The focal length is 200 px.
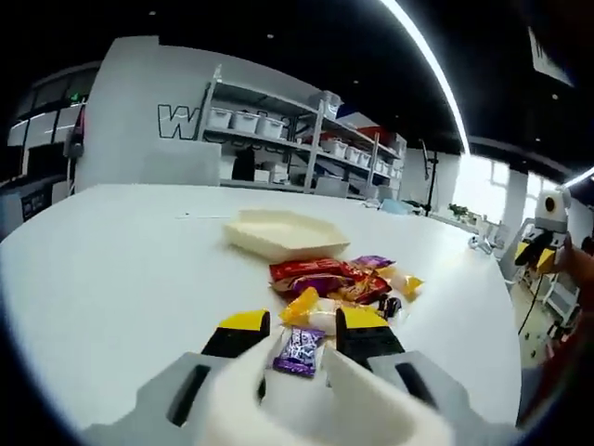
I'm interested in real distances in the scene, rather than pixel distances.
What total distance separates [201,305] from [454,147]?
238.42 inches

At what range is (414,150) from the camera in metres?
4.529

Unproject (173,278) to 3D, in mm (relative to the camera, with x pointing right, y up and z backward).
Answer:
(-135, -57, -169)

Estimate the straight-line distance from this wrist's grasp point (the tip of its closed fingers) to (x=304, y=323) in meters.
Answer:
0.033

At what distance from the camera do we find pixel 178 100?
1.700 m

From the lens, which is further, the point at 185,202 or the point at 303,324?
the point at 185,202

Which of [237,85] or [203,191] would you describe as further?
[237,85]

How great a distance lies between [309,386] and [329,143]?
3098 mm

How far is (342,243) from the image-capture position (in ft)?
0.907

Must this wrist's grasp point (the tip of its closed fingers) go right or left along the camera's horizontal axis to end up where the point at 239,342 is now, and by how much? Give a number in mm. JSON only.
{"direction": "left", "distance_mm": 25}

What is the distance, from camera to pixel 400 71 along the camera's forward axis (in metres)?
1.942

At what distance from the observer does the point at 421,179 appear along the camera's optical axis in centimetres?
438.7

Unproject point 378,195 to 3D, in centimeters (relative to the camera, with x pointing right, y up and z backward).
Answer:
(138.8, 51.0, -331.6)

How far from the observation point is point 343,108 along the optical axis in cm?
331.9

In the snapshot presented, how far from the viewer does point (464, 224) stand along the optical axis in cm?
225.1

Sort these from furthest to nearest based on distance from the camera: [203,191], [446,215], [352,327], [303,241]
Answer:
[446,215] > [203,191] > [303,241] > [352,327]

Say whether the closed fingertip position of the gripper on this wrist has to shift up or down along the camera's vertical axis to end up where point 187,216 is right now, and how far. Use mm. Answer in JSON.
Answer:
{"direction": "up", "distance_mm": 68}

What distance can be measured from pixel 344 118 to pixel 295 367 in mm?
4052

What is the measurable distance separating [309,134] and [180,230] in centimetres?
285.8

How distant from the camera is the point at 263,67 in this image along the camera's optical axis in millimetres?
2209

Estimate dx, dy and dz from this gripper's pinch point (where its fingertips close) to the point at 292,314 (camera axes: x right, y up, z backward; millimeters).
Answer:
(-4, -22, -22)

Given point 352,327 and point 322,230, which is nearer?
point 352,327

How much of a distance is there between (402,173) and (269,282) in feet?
17.063

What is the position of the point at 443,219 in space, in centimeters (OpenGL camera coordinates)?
(229.6, 6.9, -256.3)

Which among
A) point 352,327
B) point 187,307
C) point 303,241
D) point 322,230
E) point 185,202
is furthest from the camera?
point 185,202

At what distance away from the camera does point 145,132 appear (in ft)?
5.054

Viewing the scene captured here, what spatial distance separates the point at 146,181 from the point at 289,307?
107.6cm
